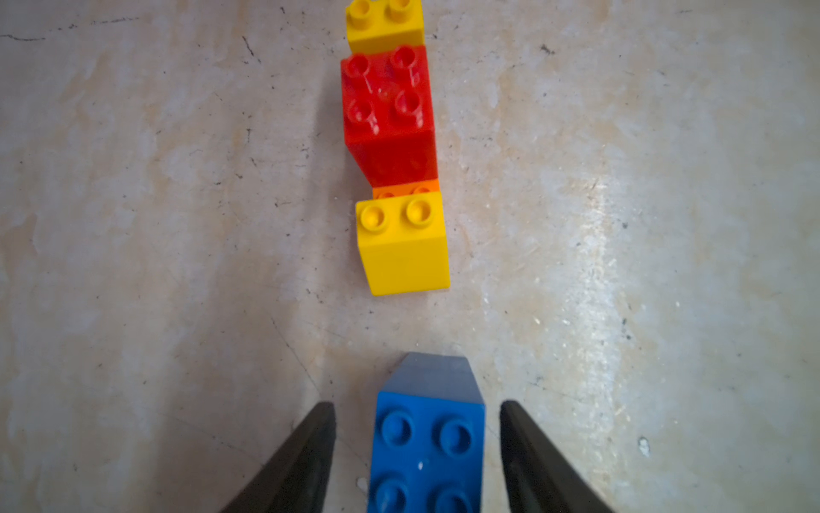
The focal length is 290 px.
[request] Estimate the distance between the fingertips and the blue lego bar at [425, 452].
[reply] 0.022m
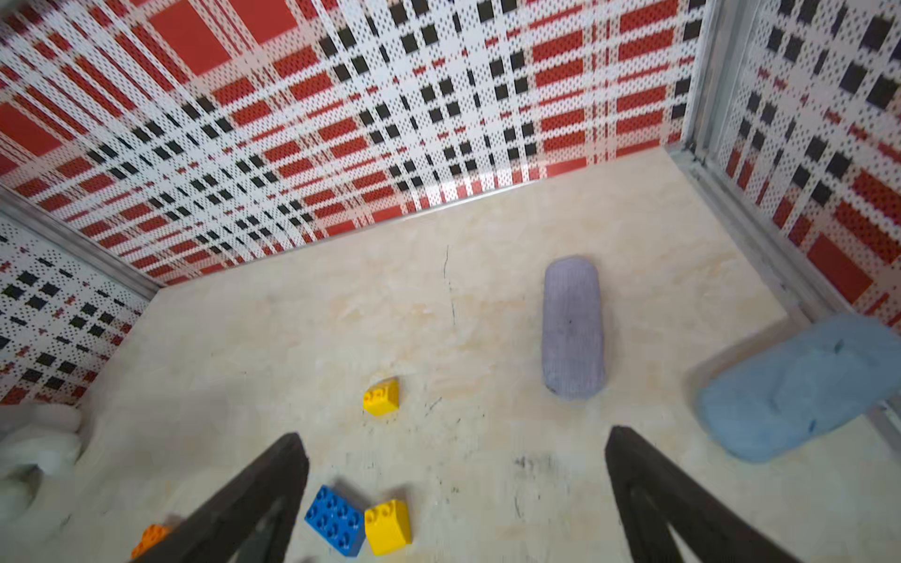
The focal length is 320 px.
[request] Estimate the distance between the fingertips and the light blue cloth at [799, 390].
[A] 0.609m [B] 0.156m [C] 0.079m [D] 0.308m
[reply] [D]
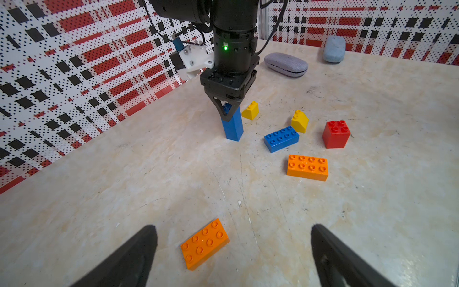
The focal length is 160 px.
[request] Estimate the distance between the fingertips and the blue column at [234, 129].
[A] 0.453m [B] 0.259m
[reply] [B]
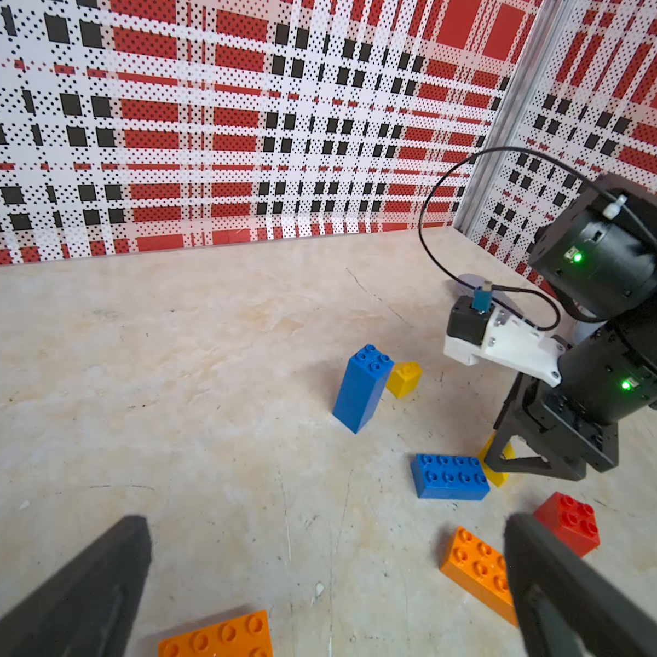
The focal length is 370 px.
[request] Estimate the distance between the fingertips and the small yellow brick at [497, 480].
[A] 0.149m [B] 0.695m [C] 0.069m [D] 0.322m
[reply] [D]
